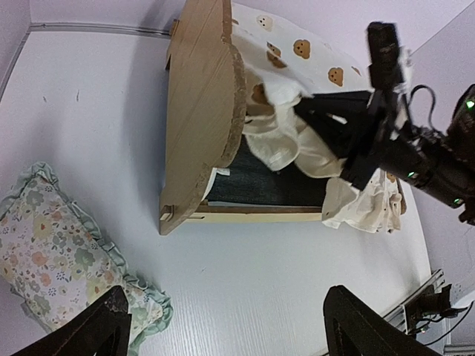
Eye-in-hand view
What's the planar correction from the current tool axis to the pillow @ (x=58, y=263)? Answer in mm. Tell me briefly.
Shift 189 millimetres left and 96 millimetres down.

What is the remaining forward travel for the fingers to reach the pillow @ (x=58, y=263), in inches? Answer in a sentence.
Ignoring sideways offset, the pillow @ (x=58, y=263) is ahead of the fingertips along the gripper's axis by 3.8 inches.

